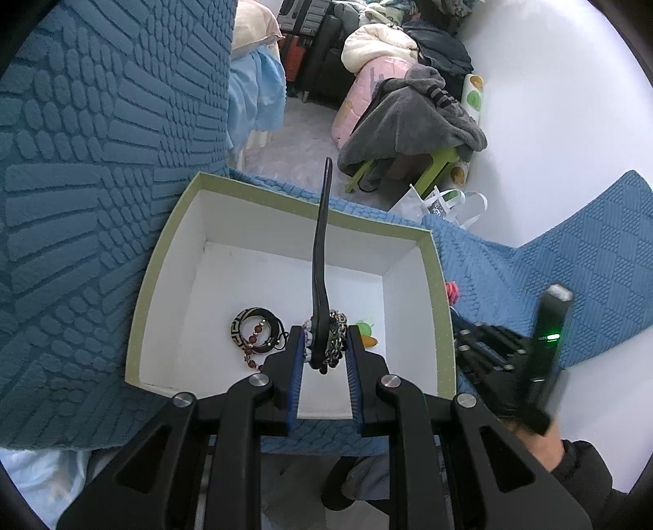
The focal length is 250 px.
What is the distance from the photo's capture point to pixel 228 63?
0.590 feet

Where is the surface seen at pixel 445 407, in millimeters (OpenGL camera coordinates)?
(41, -46, -67)

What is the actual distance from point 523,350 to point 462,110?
0.84 metres

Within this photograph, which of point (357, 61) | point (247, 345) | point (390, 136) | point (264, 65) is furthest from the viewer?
point (357, 61)

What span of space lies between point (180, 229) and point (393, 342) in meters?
0.25

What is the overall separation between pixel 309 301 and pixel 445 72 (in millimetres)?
1124

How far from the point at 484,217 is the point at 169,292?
962mm

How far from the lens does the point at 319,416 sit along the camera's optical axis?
0.446 ft

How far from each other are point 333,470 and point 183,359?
0.55 metres

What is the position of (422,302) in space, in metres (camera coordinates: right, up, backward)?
(0.101, -0.034, -0.241)

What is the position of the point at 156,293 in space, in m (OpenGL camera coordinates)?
(-0.120, -0.017, -0.151)

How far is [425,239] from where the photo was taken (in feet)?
0.81

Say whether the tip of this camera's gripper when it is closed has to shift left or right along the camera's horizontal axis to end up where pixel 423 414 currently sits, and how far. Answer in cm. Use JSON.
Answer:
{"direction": "right", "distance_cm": 2.9}

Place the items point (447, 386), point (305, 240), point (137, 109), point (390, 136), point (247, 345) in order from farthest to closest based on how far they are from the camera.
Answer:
1. point (390, 136)
2. point (305, 240)
3. point (247, 345)
4. point (447, 386)
5. point (137, 109)

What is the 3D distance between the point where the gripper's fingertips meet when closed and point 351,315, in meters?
0.16

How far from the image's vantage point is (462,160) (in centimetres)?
70.1

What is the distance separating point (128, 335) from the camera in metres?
0.12

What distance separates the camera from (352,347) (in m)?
0.10

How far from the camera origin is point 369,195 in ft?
3.41

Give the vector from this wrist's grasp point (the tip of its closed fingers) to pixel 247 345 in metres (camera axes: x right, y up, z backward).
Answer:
(-0.073, -0.039, -0.099)

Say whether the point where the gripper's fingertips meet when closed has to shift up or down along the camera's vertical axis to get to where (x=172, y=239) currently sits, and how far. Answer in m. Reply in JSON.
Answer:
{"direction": "up", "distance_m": 0.058}

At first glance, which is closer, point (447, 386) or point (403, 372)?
point (447, 386)

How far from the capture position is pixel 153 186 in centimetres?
13.7

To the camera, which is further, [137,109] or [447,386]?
[447,386]

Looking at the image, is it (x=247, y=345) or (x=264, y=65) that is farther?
(x=264, y=65)

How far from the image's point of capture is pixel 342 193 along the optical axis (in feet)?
3.26

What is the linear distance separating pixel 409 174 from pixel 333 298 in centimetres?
104.9
